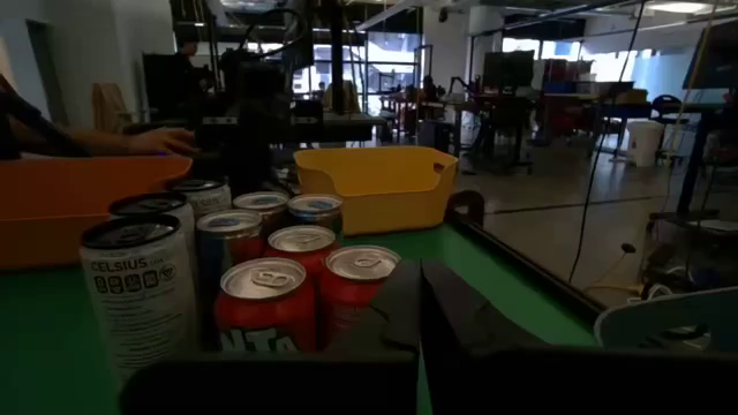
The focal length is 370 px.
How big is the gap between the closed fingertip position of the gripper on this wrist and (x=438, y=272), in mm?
19

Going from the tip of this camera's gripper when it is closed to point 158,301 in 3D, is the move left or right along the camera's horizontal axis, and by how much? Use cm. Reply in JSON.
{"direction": "left", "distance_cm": 14.1}

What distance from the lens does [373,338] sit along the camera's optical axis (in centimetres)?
6.2

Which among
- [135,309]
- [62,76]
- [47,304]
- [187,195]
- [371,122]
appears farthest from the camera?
[62,76]

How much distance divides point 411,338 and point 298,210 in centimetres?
28.8

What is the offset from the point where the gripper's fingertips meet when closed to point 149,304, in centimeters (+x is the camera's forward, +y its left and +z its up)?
(11.7, 14.5, -4.0)

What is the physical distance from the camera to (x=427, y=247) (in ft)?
1.877

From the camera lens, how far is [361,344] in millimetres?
60

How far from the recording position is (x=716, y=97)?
2.645 m

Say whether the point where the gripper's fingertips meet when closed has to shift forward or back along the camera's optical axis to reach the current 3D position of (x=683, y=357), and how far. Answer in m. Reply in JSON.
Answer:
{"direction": "back", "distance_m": 0.074}

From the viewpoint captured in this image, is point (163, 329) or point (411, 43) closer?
point (163, 329)

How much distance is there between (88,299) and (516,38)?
20.112 ft

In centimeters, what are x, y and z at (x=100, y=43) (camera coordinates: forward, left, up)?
(477.9, 347.1, 213.9)

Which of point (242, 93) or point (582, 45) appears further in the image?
point (582, 45)

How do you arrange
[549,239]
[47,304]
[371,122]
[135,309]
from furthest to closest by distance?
[549,239] → [371,122] → [47,304] → [135,309]

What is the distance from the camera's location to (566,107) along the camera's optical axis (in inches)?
202.67

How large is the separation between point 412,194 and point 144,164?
0.439 m

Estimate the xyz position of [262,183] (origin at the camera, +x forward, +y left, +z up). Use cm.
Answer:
(71.5, 20.6, 4.8)

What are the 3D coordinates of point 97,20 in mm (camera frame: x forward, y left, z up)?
(4707, 3463, 2400)

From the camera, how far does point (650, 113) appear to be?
195.34 inches

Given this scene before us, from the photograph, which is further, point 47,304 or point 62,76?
point 62,76

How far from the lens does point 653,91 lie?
16.254ft

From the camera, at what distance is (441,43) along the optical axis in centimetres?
556.4

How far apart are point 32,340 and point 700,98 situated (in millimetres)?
3766

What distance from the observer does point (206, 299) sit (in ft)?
0.946

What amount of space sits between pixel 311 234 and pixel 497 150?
5238 millimetres

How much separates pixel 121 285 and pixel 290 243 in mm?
113
